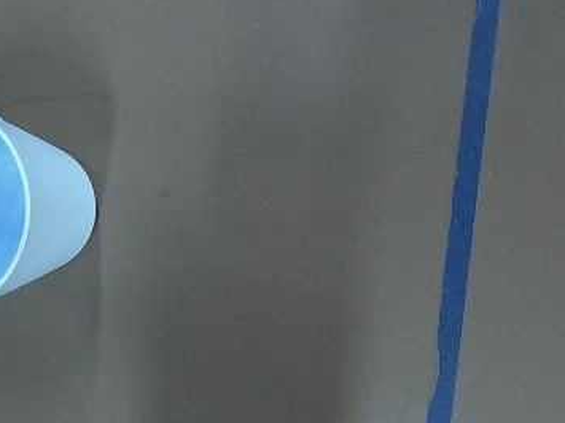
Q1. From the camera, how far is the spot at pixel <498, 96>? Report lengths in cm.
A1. Roughly 30.4 centimeters from the viewpoint.

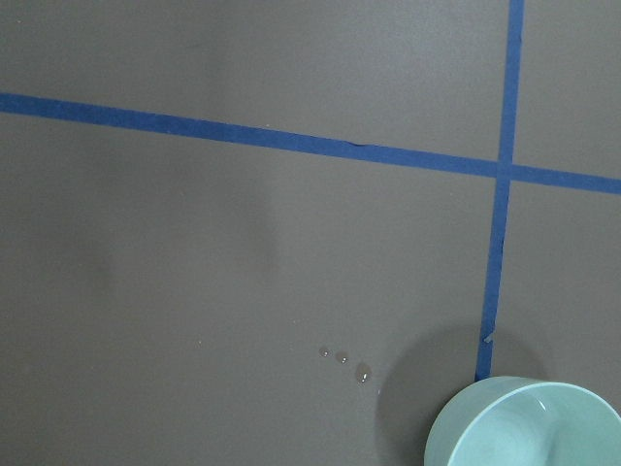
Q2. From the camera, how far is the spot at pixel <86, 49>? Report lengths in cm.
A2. Roughly 23.6 centimeters from the viewpoint.

